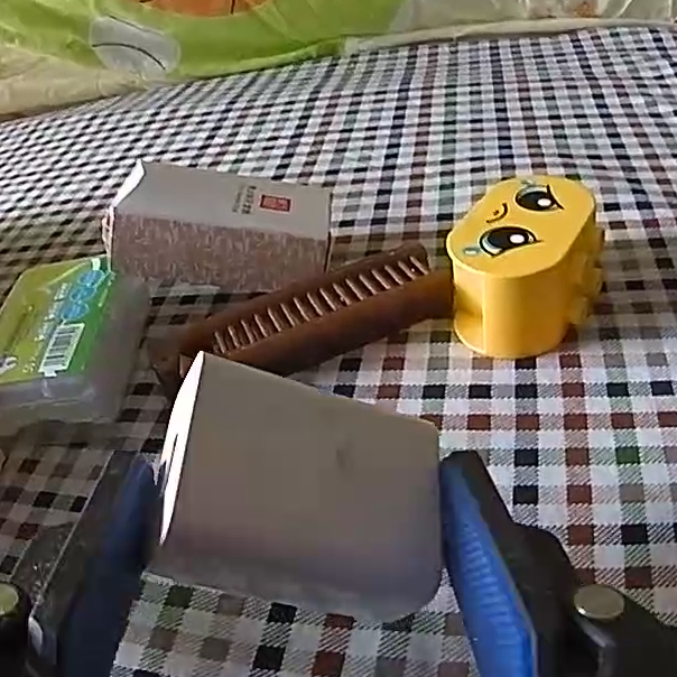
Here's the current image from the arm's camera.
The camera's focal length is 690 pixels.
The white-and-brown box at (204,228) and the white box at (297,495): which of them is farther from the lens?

white-and-brown box

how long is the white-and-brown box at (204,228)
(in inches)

3.0

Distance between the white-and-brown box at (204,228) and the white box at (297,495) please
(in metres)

0.138

